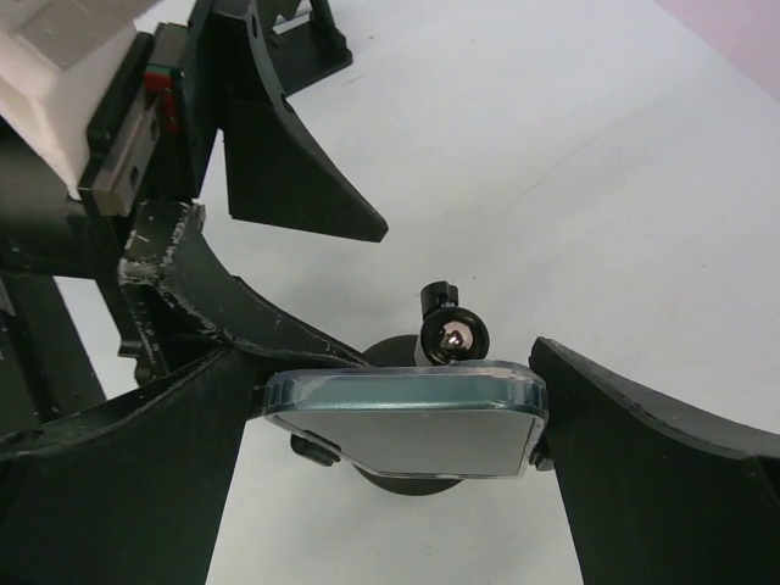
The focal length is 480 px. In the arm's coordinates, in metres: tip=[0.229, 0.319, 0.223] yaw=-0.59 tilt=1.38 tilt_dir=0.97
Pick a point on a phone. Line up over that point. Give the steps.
Phone: at (402, 421)
Spot straight below the gripper: (376, 459)
Gap right in the image ≈ 0.002 m
Gap up in the image ≈ -0.026 m (as if seen from straight overhead; perspective puts the point's pixel above the landing spot)
Image right, in the arm's axes = (cos(yaw), sin(yaw)) = (cos(-0.59), sin(-0.59)) = (0.831, -0.556)
Image up, in the arm's axes = (-sin(yaw), cos(yaw)) = (0.556, 0.831)
Move = gap right * image right + gap up * image up = 0.002 * (0.831, -0.556) + (-0.026) * (0.556, 0.831) = (-0.013, -0.023) m
Goal = tip + move = (0.229, 0.319) + (-0.013, -0.023) = (0.216, 0.296) m
Length of the move = sqrt((-0.013)^2 + (-0.023)^2) = 0.026 m
Lined up already (within 0.02 m)? 0.026 >= 0.02, so no
